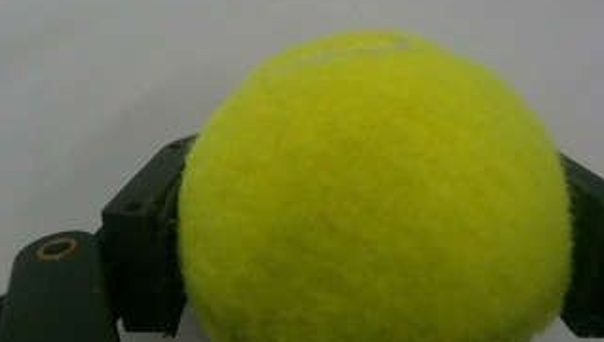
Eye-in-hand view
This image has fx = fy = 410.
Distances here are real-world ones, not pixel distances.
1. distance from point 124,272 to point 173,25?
0.077 meters
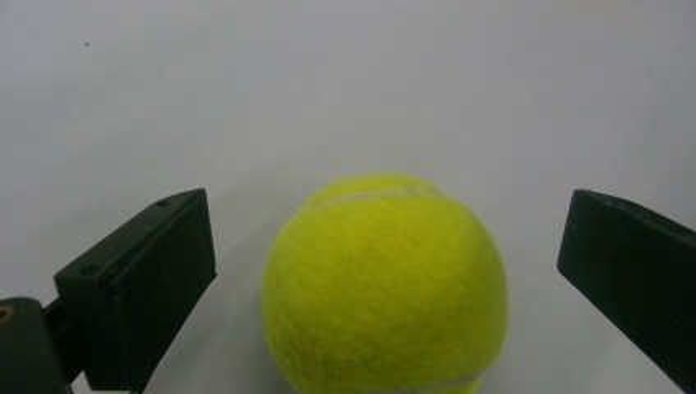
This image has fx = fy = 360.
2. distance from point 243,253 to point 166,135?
0.055 meters
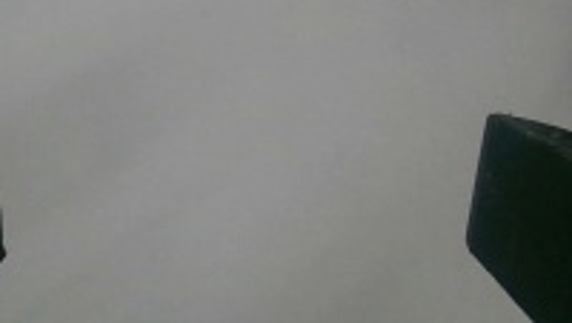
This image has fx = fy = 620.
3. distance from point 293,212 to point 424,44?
0.101 meters
